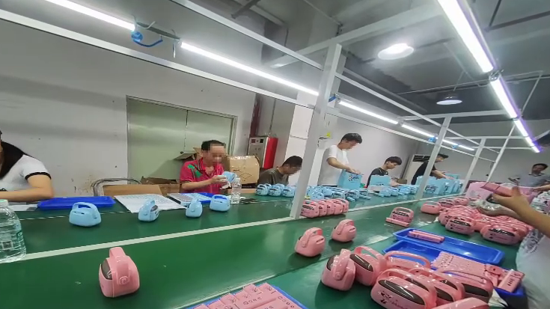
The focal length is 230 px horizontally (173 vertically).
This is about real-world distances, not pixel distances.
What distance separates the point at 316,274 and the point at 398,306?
0.21 meters

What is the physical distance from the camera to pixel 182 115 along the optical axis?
3.62 meters

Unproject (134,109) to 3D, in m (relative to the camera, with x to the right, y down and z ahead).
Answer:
(-1.870, -0.797, 3.071)

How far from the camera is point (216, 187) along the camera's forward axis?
202.5 centimetres

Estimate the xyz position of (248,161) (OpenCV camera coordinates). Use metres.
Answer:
(-0.405, 0.144, 3.573)

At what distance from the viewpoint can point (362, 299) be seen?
1.800 feet

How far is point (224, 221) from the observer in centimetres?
129.9

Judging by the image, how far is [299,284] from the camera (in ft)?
1.81

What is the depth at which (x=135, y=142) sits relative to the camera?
10.464 feet

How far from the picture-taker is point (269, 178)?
2621mm

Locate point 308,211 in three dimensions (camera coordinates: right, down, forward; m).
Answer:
(0.197, 0.445, 1.359)

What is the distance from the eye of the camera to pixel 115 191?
1895 mm

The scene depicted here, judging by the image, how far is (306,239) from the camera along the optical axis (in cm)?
76.1
